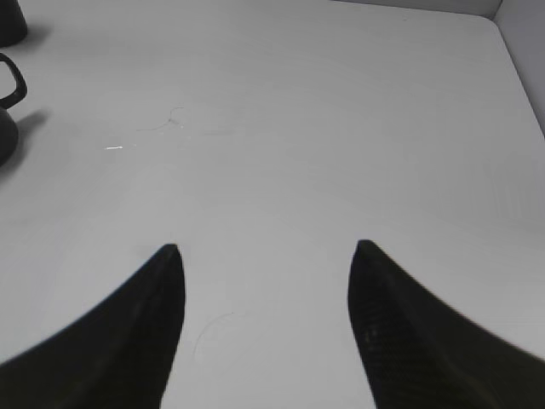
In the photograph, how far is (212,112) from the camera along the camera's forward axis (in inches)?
18.00

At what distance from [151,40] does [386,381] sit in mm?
527

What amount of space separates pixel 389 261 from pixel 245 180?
0.992 feet

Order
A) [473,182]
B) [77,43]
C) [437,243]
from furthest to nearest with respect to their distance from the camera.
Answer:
1. [77,43]
2. [473,182]
3. [437,243]

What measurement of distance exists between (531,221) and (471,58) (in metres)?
0.254

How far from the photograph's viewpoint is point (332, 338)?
1.030 ft

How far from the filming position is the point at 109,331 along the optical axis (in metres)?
0.076

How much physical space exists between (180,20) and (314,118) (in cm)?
24.8

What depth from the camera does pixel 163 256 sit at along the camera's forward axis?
0.352ft

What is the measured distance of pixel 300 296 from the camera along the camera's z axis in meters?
0.333

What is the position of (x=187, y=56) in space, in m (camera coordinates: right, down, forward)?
(-0.106, -0.163, 0.516)

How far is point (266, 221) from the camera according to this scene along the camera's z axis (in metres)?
0.374

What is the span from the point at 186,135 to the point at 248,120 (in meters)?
0.068

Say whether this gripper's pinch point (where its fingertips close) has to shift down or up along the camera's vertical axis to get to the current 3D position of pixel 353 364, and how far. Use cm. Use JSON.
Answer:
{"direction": "down", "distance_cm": 10.1}

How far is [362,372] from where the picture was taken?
0.984 feet

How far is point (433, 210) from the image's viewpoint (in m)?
0.391

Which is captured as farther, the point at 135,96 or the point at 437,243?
the point at 135,96

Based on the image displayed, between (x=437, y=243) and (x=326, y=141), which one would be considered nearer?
(x=437, y=243)

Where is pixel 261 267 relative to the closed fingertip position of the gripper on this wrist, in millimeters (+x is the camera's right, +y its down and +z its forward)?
(-9, 40, 226)

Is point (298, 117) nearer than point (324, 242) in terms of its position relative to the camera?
No

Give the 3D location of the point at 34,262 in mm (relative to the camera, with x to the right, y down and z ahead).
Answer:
(-192, 59, 338)

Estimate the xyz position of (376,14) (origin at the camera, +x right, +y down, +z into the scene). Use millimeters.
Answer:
(147, -250, 602)

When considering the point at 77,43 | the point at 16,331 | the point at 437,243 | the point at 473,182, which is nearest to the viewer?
the point at 16,331

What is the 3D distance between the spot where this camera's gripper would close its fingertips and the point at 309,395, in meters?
0.206

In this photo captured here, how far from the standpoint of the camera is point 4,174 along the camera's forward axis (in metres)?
0.390

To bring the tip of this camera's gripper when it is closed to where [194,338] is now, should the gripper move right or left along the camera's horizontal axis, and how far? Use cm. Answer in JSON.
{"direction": "left", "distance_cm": 5.7}

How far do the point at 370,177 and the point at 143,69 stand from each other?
293 millimetres
